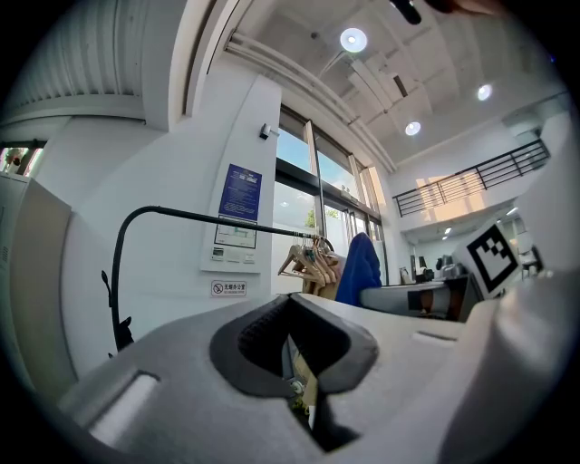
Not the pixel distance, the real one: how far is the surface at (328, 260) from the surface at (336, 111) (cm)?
They're about 373.8 centimetres apart.
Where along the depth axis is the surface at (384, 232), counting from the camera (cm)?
Approximately 348.6 centimetres.
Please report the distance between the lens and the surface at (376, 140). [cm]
The camera is 326.8 centimetres from the surface at (376, 140).
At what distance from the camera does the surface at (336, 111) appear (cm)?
About 259.0 centimetres from the camera.
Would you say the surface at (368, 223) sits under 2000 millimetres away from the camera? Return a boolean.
false
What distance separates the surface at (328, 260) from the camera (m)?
Around 0.587 metres.
